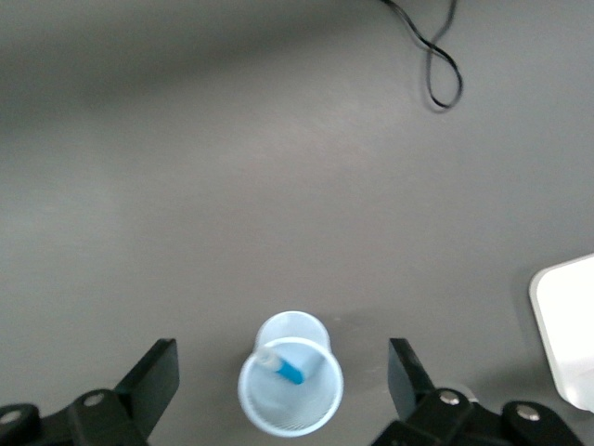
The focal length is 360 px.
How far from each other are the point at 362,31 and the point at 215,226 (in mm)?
280

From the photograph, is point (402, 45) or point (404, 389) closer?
point (404, 389)

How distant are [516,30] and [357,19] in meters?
0.189

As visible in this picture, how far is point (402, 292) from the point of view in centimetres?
41.3

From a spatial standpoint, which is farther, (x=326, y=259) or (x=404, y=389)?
(x=326, y=259)

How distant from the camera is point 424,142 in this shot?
41.4cm

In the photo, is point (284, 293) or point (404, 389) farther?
point (284, 293)

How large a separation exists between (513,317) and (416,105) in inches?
10.72

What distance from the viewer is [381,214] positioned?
0.412m

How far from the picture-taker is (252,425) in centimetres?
40.6

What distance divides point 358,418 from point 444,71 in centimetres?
41.4

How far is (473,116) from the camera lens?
1.366ft

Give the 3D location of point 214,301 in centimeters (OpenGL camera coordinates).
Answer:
(-9.5, -8.7, -40.4)

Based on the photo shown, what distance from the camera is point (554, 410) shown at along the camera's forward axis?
0.418 meters

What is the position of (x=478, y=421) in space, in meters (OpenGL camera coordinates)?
(0.050, -0.055, -0.099)

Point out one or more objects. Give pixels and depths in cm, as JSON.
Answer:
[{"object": "bright blue marker", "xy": [281, 367], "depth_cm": 36.9}, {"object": "blue cup", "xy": [321, 409], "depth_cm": 31.9}]

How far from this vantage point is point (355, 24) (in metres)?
0.411

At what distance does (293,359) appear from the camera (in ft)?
1.230
